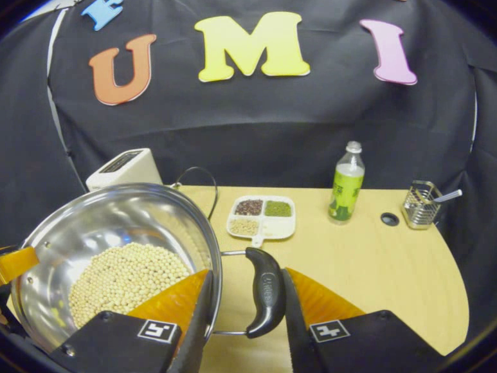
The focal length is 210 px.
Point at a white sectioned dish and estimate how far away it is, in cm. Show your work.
Position in the image: (277, 226)
Edge pixels: (226, 221), (295, 221)
Apparent span = 295 - 226 = 69 px
Real span ≈ 16.4 cm
Distance = focal length * real span / apparent span = 210 * 16.4 / 69 = 49.9 cm
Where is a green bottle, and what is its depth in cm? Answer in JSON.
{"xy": [348, 176], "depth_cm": 38.3}
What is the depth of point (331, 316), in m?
0.077
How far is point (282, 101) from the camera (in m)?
0.585
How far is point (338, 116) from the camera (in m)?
0.573
